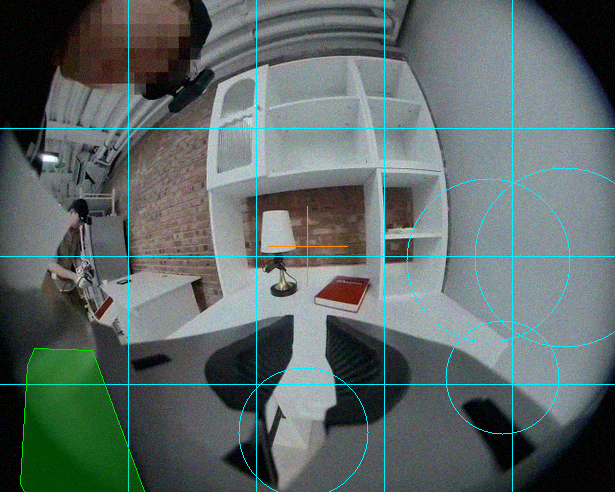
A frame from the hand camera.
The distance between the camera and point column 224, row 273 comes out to 64.3 cm.
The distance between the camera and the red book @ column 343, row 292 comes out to 57.0 cm.
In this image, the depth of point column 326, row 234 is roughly 83.9 cm.
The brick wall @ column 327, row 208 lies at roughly 81.4 cm from the camera.
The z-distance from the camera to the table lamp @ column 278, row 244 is 58.8 cm.
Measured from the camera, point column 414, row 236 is 48.6 cm away.
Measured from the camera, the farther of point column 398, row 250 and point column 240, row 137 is point column 398, row 250.
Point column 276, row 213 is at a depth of 59.2 cm.
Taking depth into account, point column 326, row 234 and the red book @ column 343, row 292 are 37.1 cm apart.
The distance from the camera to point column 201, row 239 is 97.4 cm.
